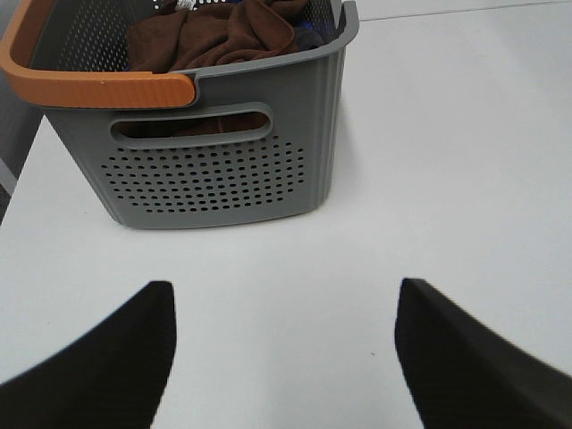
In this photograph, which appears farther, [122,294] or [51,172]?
[51,172]

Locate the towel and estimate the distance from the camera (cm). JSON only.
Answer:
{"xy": [214, 40], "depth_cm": 47.3}

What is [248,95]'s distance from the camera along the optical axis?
1.039 ft

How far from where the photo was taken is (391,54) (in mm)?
641

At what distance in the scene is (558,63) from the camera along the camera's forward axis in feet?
1.99

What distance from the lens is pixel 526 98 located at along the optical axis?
0.56 m

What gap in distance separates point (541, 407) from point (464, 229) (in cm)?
40.3

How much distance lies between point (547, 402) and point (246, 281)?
36.2 cm

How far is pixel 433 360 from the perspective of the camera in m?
0.10

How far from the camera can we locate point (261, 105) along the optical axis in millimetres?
326

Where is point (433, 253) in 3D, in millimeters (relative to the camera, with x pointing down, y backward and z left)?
(56, -424, -143)

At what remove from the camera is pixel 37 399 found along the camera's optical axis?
6.6 cm

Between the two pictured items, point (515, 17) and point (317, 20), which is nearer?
point (317, 20)

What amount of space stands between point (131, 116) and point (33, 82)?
0.220 ft

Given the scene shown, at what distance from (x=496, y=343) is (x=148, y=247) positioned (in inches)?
15.81

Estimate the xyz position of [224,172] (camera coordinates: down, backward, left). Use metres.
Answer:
(-0.020, -0.383, 0.052)

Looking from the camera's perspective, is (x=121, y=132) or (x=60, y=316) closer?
(x=121, y=132)

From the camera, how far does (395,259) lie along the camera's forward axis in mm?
422
